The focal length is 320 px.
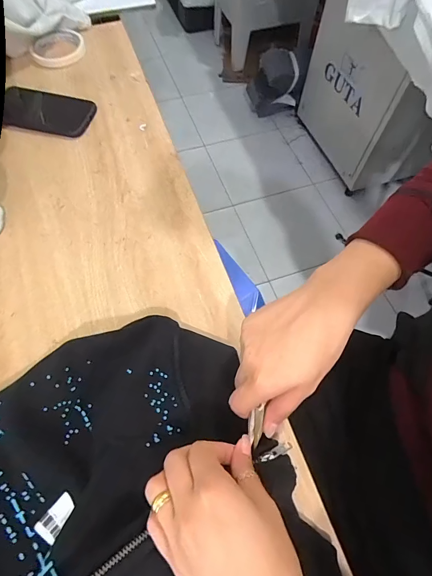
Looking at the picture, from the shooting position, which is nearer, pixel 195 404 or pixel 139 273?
pixel 195 404

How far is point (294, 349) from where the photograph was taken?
236 mm

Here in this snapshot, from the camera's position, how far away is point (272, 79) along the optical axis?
1.405 metres

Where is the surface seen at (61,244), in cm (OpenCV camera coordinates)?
(-19.1, -5.3, 40.0)

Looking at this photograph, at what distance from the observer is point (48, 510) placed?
0.272 metres

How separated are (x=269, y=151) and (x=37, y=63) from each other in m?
1.203

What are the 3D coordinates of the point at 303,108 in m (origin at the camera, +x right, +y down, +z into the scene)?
(0.416, -0.853, 1.544)

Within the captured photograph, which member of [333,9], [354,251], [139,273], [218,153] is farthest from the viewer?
[218,153]

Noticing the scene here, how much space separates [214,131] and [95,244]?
4.669ft

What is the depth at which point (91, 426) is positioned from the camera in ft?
0.981

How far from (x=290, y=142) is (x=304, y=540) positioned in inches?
65.60

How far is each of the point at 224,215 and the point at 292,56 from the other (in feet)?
2.550

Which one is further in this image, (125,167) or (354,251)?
(125,167)

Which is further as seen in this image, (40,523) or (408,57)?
(408,57)

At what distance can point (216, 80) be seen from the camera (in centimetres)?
185.8

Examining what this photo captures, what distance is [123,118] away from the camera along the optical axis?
1.646 feet

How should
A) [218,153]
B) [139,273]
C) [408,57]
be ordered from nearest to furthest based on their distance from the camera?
[139,273]
[408,57]
[218,153]

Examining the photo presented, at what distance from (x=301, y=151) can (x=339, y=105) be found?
0.918ft

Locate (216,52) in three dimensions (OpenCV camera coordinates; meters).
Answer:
(0.005, -1.426, 1.968)

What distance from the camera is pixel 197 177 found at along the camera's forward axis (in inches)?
60.81

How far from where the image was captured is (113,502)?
259mm

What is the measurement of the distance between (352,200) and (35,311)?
1422 millimetres

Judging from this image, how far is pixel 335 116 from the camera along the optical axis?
4.408ft
